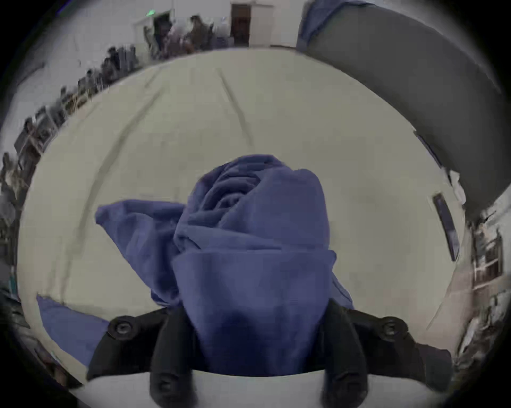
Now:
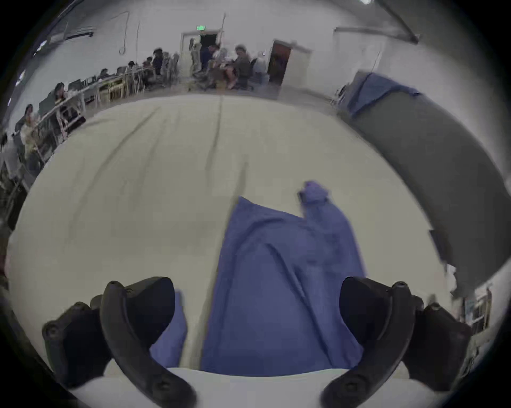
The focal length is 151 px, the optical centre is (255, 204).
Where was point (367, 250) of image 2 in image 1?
[301, 108]
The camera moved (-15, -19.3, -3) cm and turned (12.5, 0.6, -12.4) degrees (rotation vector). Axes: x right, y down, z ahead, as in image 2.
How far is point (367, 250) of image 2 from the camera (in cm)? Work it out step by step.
Same point in image 1: (301, 108)
Lens distortion: too large to triangulate
Estimated depth ≈ 27.0 cm
